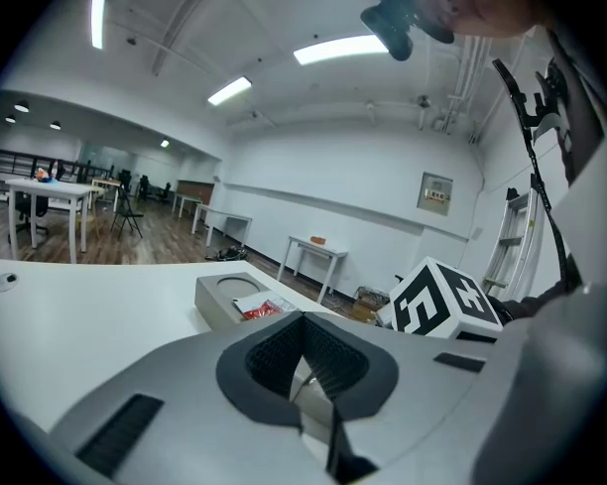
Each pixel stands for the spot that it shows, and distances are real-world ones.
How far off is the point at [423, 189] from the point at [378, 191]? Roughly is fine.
Estimated: 0.6 m.

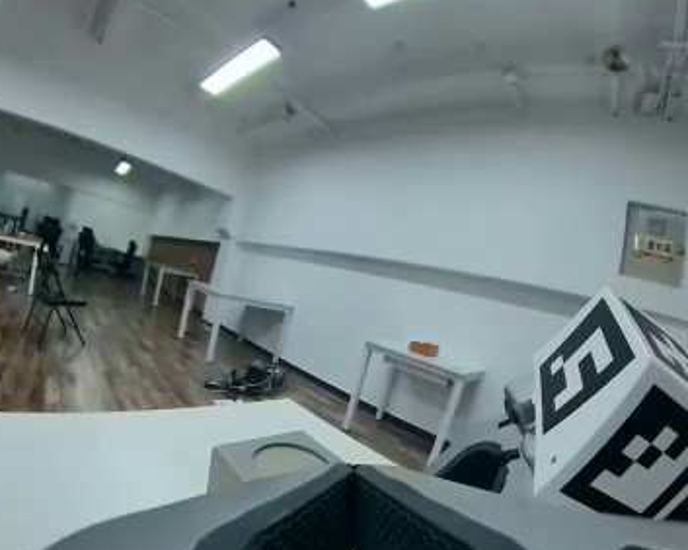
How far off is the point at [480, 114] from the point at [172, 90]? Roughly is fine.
Estimated: 3.8 m.

